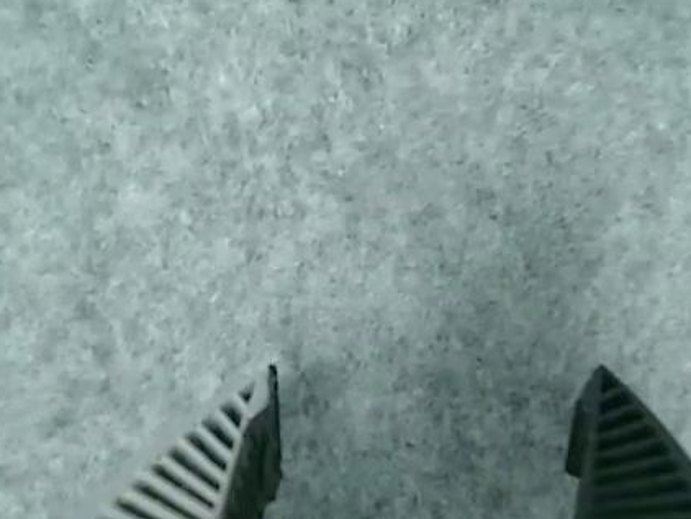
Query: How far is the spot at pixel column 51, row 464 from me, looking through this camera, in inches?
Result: It's about 4.9 inches away.
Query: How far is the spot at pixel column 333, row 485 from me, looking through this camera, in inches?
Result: It's about 5.4 inches away.
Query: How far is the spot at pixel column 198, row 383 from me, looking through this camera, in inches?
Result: It's about 5.2 inches away.
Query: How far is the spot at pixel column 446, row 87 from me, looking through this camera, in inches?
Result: It's about 5.5 inches away.
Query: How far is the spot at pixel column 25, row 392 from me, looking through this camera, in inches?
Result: It's about 4.9 inches away.
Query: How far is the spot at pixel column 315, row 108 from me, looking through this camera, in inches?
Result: It's about 5.3 inches away.
